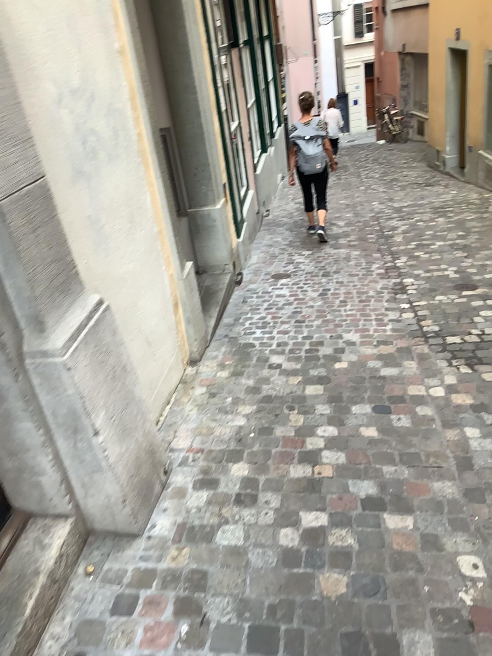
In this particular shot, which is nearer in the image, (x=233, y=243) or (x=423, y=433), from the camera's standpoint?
(x=423, y=433)

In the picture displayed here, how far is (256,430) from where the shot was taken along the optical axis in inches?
102

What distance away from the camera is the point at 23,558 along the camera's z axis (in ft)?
5.76

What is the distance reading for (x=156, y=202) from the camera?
2.79 meters

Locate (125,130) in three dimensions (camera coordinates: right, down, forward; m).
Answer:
(-0.54, -0.86, 2.47)

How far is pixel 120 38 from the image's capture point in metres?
2.39

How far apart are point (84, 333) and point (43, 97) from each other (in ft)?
2.55

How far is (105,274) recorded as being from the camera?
2.18 meters

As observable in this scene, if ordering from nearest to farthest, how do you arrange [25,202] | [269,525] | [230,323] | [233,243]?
[25,202], [269,525], [230,323], [233,243]

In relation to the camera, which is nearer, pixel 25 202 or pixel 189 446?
pixel 25 202

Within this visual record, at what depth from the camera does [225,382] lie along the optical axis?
3090 mm

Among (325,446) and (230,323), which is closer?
(325,446)

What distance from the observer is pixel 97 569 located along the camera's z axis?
185 centimetres

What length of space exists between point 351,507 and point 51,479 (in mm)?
1107

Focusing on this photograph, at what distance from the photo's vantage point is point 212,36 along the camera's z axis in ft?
14.1

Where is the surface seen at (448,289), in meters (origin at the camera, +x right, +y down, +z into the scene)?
(1.56, -0.24, 4.17)

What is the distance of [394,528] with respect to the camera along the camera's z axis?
6.38 ft

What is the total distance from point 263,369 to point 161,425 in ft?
2.52

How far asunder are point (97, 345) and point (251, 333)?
195 centimetres

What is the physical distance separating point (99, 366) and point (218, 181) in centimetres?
291

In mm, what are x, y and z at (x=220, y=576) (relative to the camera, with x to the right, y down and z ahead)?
(-80, 838, 1788)

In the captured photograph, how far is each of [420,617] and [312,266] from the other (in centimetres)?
364

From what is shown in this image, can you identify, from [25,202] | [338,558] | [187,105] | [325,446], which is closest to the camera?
[25,202]
